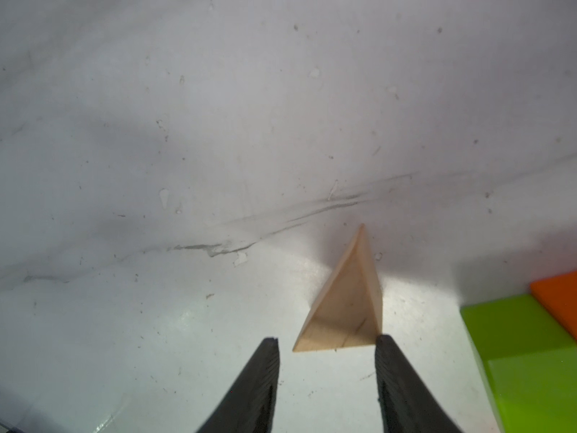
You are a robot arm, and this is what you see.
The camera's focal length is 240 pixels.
How should I move — left/right, up/down — so the gripper aims at the tan triangle seen at column 347, row 300?
Right 0.008 meters / up 0.016 meters.
